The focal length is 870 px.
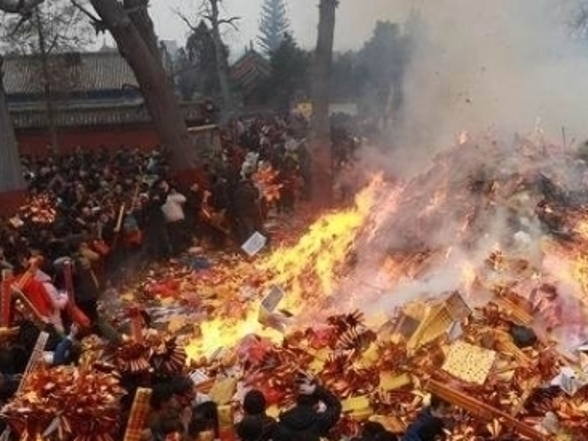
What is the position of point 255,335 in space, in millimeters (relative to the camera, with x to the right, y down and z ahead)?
(-440, 1349, 10222)

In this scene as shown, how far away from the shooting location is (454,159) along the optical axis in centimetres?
1256

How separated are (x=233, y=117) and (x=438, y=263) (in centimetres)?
3370

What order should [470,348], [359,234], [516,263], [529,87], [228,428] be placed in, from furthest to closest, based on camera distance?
[529,87], [359,234], [516,263], [470,348], [228,428]

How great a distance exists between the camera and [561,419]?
7278 mm

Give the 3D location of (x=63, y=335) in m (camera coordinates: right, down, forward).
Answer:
(-2.40, 1.20, 9.19)

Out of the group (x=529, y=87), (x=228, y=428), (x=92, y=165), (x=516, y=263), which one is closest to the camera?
(x=228, y=428)

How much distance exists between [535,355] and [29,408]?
15.7 ft

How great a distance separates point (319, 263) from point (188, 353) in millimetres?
2624

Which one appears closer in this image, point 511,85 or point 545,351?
point 545,351

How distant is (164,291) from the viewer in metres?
13.8

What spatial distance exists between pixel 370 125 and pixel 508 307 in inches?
701

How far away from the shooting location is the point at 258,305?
11.5 m

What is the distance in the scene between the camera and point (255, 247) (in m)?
11.7

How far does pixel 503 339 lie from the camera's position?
327 inches

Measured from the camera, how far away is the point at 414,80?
64.2ft

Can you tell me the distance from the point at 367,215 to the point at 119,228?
4.55 m

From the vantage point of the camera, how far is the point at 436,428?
5935mm

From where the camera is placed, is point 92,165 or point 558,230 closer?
point 558,230

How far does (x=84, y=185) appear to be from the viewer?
64.7 ft

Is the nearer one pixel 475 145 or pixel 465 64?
pixel 475 145

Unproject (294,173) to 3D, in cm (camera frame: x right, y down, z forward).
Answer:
(2, -110, 2050)

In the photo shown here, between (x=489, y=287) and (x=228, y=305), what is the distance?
4029mm
